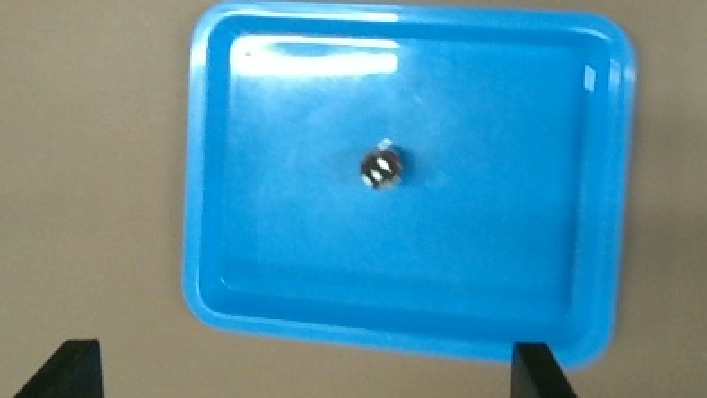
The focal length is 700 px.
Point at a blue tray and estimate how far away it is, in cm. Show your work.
Location: (471, 253)
Edges: (188, 163), (623, 192)
Size in the image = √((623 - 188)² + (192 - 163)²) = 436 px
True size ≈ 33.6 cm
Depth = focal length × true size / size in the image = 700 × 33.6 / 436 = 53.9 cm
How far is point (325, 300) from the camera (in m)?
0.570
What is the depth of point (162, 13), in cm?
57.8
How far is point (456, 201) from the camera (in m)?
0.550
